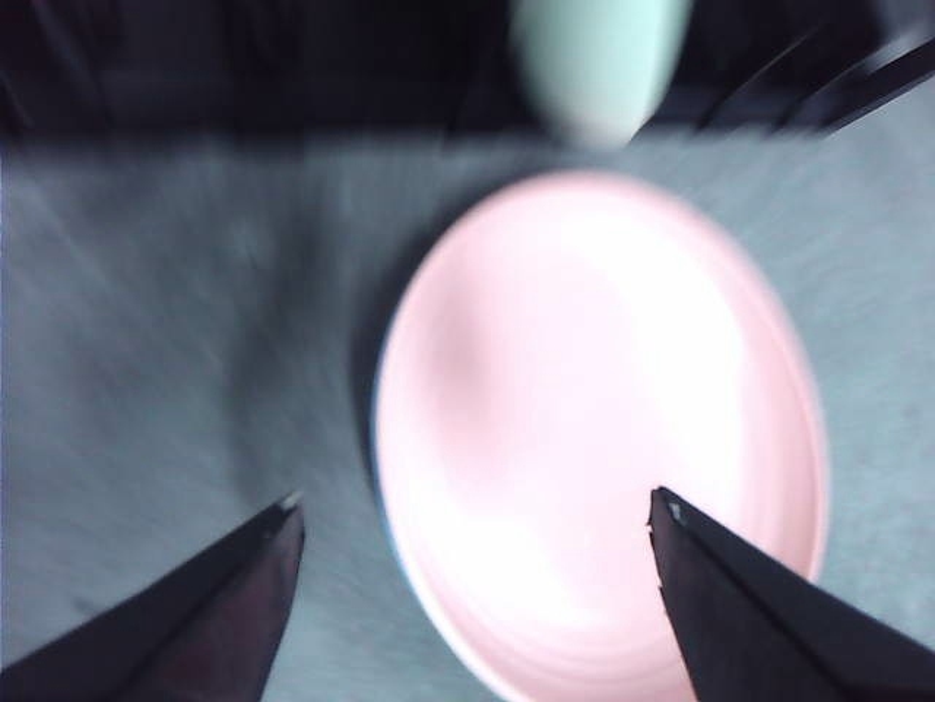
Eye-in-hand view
The gap from the gripper tips to the pink plate at <599, 424> is around 0.164 metres.
